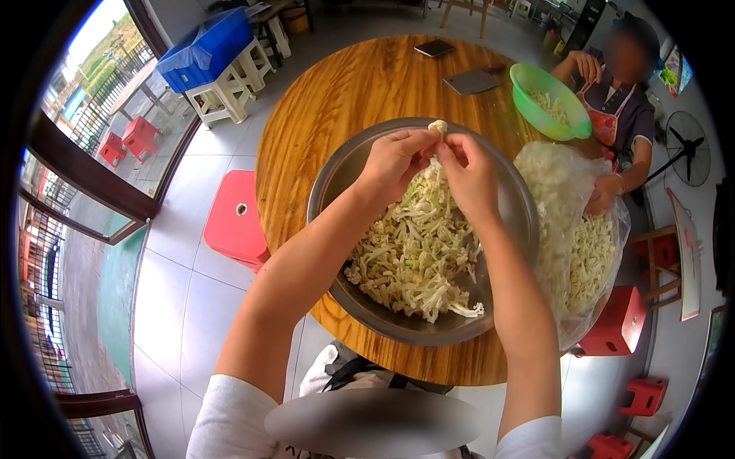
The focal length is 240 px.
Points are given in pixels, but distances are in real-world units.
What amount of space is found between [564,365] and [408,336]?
1500mm

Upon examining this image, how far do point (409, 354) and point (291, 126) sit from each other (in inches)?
21.64

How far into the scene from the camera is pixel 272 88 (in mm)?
1537

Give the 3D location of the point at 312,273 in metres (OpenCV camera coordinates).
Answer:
(-0.069, 0.042, 0.255)

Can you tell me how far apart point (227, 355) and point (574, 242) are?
62.5 cm

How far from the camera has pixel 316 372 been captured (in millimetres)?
460

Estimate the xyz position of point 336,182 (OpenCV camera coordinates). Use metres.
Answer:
(-0.056, -0.080, 0.340)

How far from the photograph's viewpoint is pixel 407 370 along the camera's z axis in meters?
0.353

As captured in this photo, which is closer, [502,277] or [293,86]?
[502,277]

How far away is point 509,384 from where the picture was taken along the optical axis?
0.751ft

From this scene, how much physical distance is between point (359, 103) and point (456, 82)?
0.990 feet

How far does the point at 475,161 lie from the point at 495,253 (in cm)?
11.0

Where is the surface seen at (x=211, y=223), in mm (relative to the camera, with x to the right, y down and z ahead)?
(-975, -76, 1160)

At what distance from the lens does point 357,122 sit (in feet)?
1.621

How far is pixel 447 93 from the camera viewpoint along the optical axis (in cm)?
52.7

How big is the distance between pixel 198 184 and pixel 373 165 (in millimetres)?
1543

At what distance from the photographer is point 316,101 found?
0.517 m

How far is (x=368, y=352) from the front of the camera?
1.196ft

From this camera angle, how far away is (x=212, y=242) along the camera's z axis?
43.59 inches
